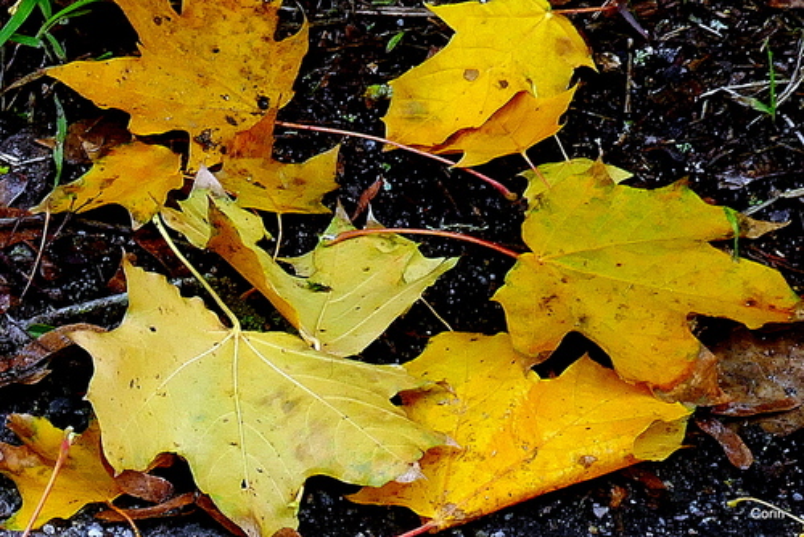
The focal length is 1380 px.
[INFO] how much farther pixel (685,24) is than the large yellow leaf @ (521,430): 3 in
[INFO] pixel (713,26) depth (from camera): 21 in
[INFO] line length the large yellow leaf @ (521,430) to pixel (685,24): 7 in
